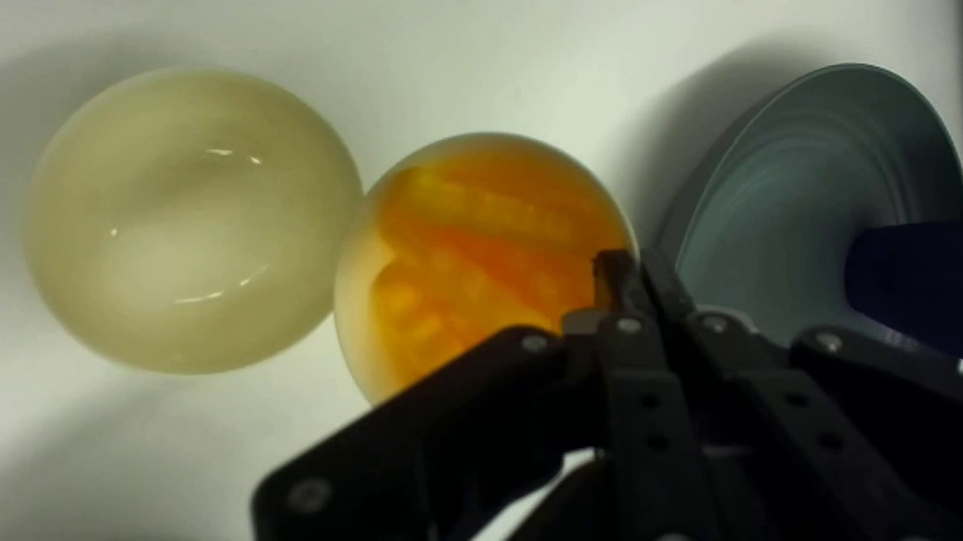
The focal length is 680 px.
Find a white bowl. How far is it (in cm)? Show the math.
Position in the image: (356, 308)
Edges: (335, 301), (608, 193)
Span in pixels = sqrt((608 - 335)^2 + (301 - 193)^2) = 294 px
True span ≈ 7.4 cm
Distance from the camera = focal length * true span / span in pixels = 680 * 7.4 / 294 = 17.1 cm
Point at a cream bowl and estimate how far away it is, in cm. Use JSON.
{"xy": [189, 221], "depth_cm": 19.7}
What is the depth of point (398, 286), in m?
0.164
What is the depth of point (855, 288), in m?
0.388
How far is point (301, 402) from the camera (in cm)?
24.1
